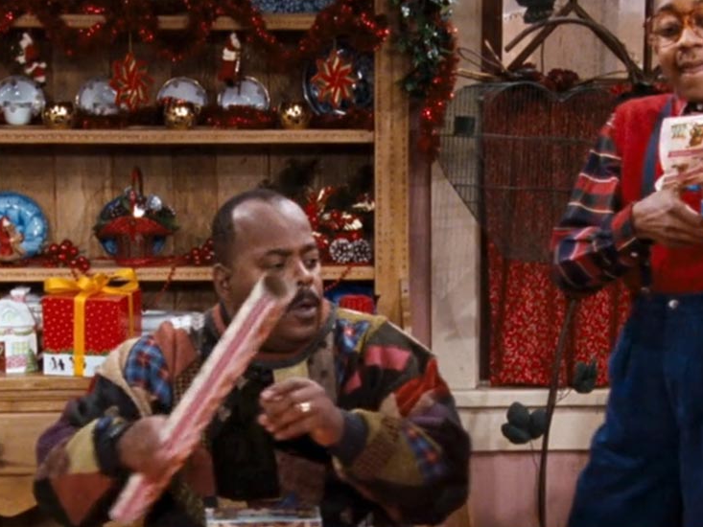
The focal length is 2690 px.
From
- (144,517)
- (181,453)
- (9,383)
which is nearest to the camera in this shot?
(181,453)

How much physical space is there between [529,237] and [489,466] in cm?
102

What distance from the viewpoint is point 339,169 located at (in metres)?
7.02

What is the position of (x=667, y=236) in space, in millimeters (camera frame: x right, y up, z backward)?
(453, 39, -3840)

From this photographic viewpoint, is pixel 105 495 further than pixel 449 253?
No

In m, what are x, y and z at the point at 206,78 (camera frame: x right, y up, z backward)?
(-0.37, 0.48, -6.95)

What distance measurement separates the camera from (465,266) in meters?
7.08

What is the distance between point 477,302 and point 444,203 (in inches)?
11.8

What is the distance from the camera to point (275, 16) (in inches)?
257

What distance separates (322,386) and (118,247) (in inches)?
110

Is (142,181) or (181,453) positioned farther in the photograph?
(142,181)

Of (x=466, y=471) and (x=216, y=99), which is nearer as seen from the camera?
(x=466, y=471)

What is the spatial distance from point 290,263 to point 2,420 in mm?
2527

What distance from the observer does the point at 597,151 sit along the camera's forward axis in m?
4.24

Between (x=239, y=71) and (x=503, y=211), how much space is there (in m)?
0.87

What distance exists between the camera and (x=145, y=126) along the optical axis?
6631 millimetres

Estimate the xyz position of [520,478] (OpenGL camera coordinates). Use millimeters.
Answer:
(455, -581, -7244)

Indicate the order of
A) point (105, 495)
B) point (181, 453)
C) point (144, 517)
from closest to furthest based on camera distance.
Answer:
point (181, 453) → point (105, 495) → point (144, 517)

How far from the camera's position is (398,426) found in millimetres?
3831

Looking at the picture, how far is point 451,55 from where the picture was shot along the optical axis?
640cm

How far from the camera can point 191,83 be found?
680 centimetres

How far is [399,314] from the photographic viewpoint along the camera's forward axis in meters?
6.63

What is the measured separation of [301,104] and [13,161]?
0.83 meters
